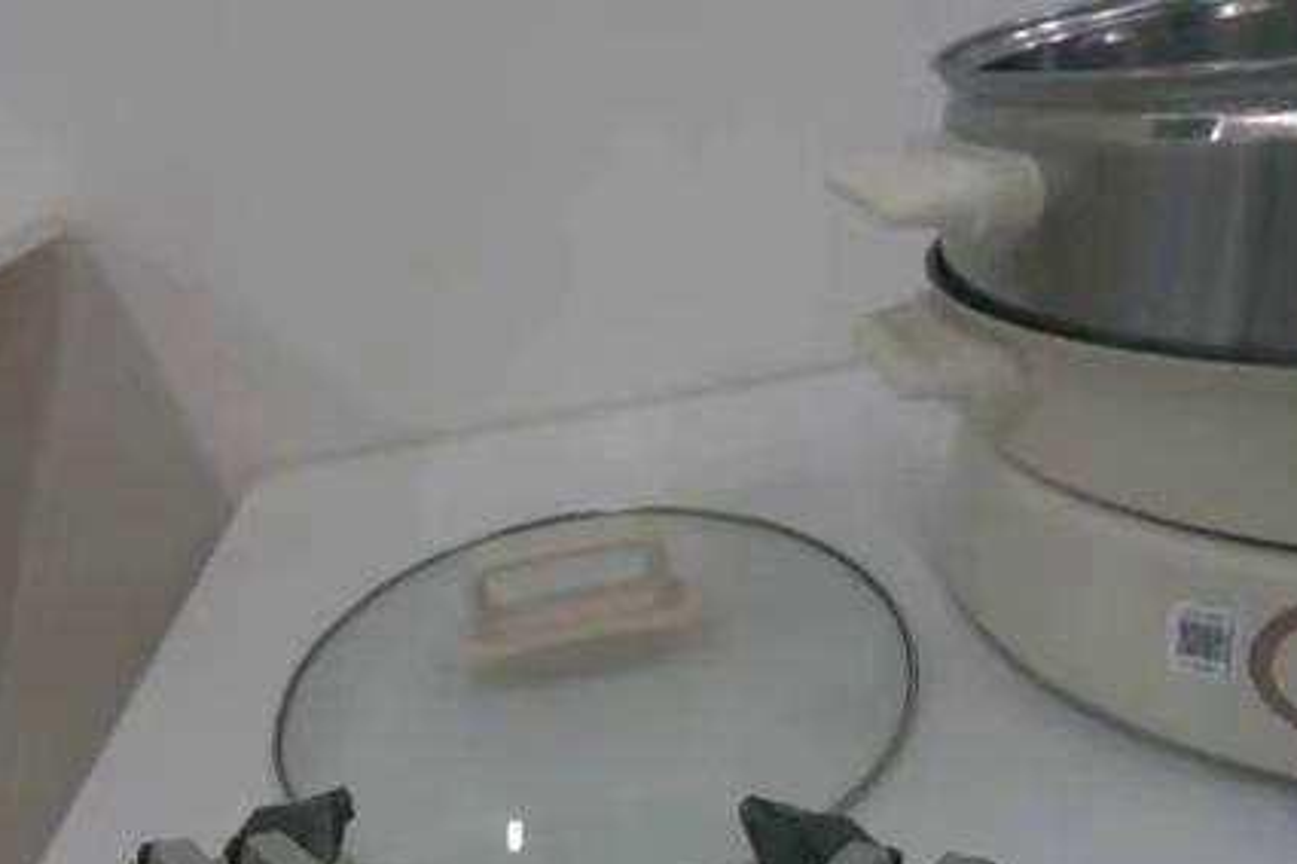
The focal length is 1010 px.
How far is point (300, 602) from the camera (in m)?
0.555
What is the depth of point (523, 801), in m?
0.386
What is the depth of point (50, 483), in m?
0.759
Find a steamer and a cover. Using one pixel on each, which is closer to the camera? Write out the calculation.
Steamer: pixel (1240, 212), depth ≈ 25.1 cm
Cover: pixel (599, 688), depth ≈ 43.7 cm
Depths: 25.1 < 43.7
Closer to the camera: steamer
